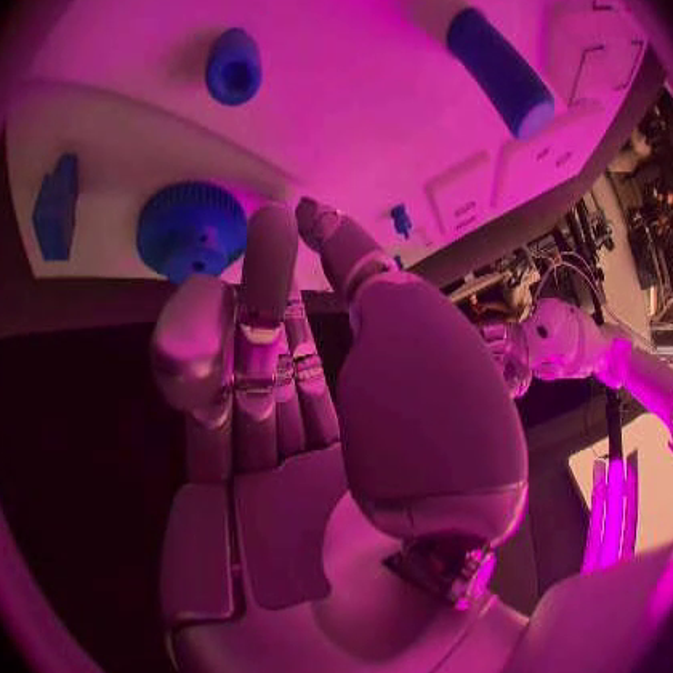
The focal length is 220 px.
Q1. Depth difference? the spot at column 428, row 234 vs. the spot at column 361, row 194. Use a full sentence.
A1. The range offset of the spot at column 428, row 234 beyond the spot at column 361, row 194 is 8.3 centimeters.

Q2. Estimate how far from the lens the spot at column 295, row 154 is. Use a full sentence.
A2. The spot at column 295, row 154 is at a depth of 7.6 centimeters.

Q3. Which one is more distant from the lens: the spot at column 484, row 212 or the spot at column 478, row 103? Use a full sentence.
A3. From the camera's viewpoint, the farther of the spot at column 484, row 212 and the spot at column 478, row 103 is the spot at column 484, row 212.

